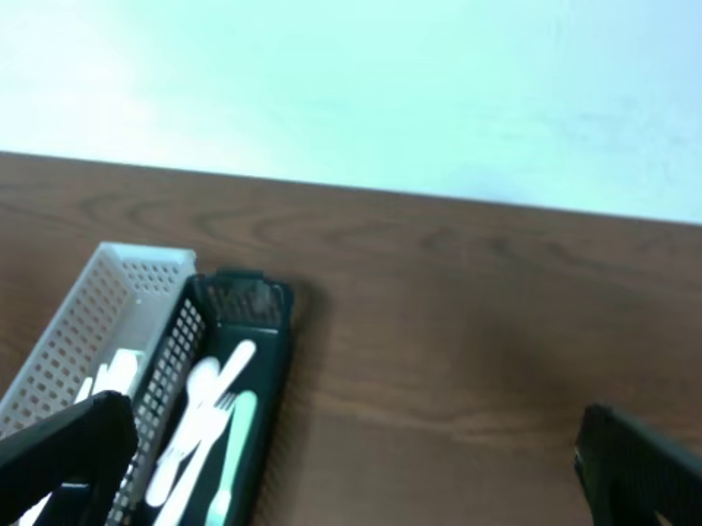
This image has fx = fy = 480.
### When you look at this picture and think about how far things are from the camera, which would you say is nearer, point (438, 415) or point (120, 205)?
Point (438, 415) is closer to the camera.

### When you look at this picture and think about how far things are from the camera, which would you say is nearer, point (198, 200) or point (543, 158)?
Point (543, 158) is closer to the camera.

### Quick one: depth of point (164, 439), in inches? Roughly is fine.
It's about 20 inches away.

### How far away does point (525, 425) sit from the point where this was shot, in inches? Roughly is fine.
Maybe 19 inches.

